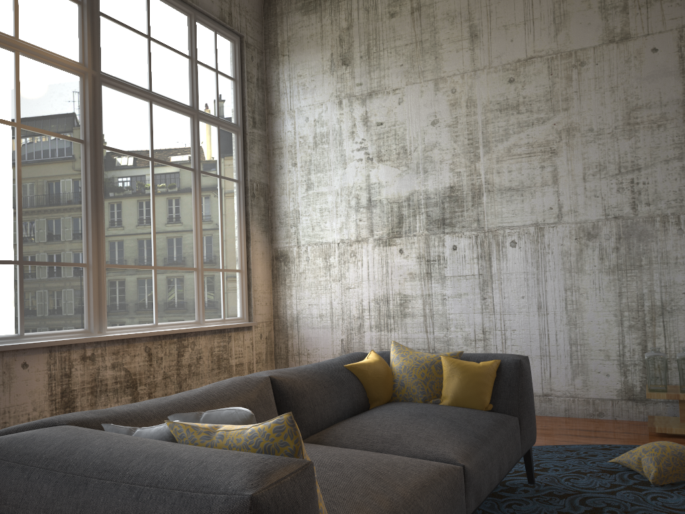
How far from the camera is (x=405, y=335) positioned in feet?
21.1

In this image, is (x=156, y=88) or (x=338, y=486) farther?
(x=156, y=88)

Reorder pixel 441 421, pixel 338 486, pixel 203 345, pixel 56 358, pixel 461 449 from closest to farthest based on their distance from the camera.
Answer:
pixel 338 486 < pixel 461 449 < pixel 441 421 < pixel 56 358 < pixel 203 345

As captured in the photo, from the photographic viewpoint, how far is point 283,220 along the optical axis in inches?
283

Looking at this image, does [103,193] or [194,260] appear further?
[194,260]

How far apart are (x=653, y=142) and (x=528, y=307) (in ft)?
6.14

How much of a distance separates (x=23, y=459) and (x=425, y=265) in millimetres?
5034

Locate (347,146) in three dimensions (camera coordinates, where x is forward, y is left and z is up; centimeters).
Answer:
(680, -6, 149)

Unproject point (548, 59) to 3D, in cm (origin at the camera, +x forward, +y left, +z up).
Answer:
(580, -201, 212)

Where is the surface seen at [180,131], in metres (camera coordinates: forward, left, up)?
(6.04, 1.65, 1.47)

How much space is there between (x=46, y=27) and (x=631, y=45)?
16.7ft

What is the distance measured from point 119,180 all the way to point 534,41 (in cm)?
420

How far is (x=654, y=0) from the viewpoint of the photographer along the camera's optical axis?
5386 mm

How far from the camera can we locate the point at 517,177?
5.92 meters

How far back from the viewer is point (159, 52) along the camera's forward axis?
5.84 meters

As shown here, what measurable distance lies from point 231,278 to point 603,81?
428 cm

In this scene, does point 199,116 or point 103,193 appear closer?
point 103,193

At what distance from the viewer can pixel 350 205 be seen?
267 inches

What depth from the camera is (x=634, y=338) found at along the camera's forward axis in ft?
17.8

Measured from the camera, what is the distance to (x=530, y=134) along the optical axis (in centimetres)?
587

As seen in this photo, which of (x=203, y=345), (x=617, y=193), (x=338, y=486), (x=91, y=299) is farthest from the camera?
(x=203, y=345)

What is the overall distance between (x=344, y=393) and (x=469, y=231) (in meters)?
3.28

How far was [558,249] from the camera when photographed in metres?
5.73
